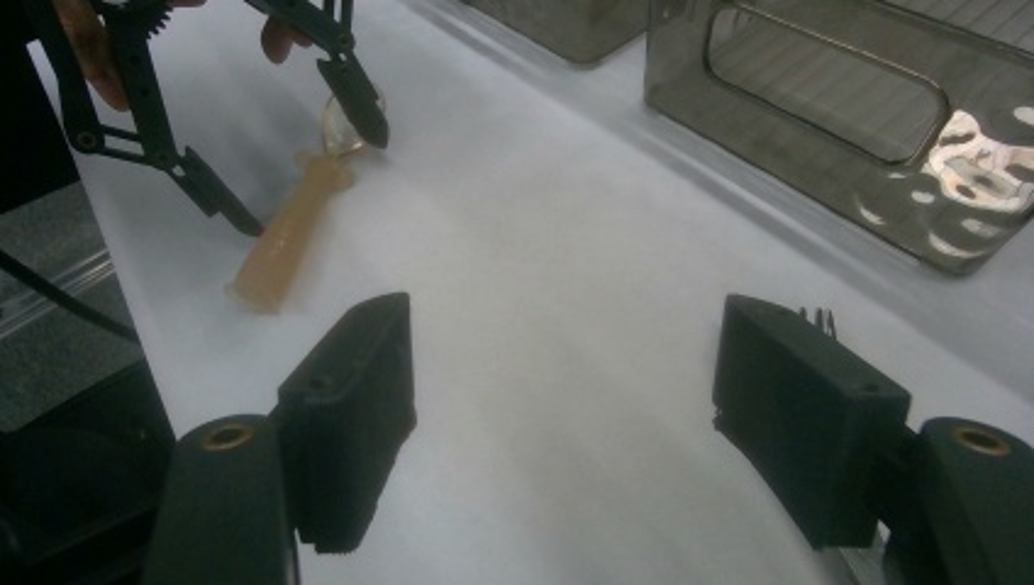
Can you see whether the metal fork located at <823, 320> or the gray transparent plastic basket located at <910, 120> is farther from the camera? gray transparent plastic basket
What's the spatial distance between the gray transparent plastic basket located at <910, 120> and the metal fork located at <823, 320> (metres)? 0.104
